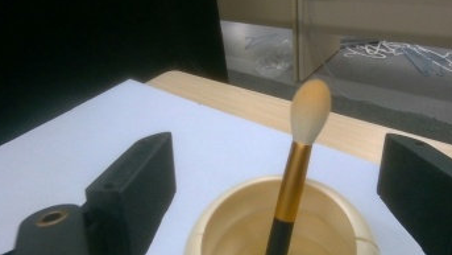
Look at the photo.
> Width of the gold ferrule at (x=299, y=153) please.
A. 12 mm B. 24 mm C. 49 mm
A.
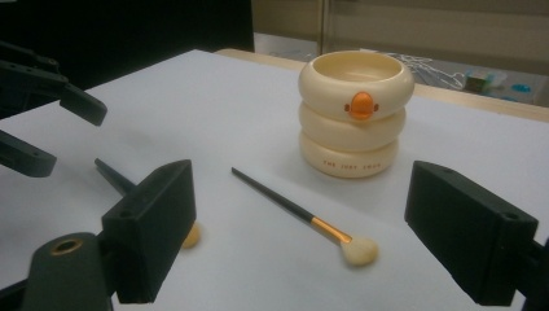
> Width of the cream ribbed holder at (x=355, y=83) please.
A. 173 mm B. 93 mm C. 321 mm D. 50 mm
B.
